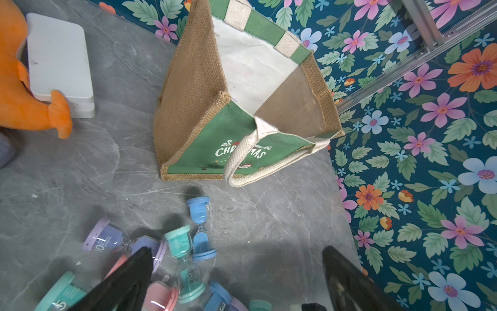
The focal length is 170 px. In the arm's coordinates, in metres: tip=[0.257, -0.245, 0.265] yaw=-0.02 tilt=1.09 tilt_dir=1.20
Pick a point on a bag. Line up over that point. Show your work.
Bag: pixel (246, 98)
Spot straight below the gripper: (152, 258)
Error right in the image ≈ 0.128 m
Error up in the image ≈ 0.334 m
Image right, in the arm's axes = (cos(yaw), sin(yaw)) = (cos(-0.02), sin(-0.02)) = (1.000, -0.020)
Image up, in the arm's axes = (-sin(yaw), cos(yaw)) = (0.020, 1.000)
Move = error right × image right + error up × image up = 0.128 × (1.000, -0.020) + 0.334 × (0.020, 1.000) = (0.135, 0.331) m
Target = tip + move = (0.257, -0.245) + (0.135, 0.331) = (0.392, 0.086) m
Length of the move = √(0.135² + 0.331²) = 0.357 m
Lined up already (within 0.02 m)? 0.357 ≥ 0.02, so no
